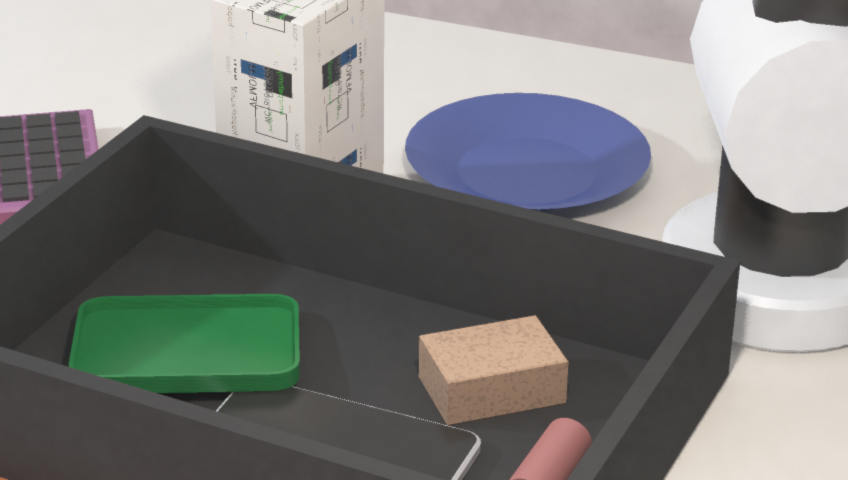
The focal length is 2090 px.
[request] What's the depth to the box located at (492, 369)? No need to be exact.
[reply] 1121 mm
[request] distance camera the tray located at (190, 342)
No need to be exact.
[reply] 1175 mm
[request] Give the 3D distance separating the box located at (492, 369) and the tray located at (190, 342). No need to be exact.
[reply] 177 mm
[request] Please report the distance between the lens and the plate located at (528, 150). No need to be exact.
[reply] 1398 mm
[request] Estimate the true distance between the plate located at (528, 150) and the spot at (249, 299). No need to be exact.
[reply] 269 mm
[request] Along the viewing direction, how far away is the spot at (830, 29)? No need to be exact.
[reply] 1121 mm
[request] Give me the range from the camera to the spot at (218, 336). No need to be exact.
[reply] 1182 mm
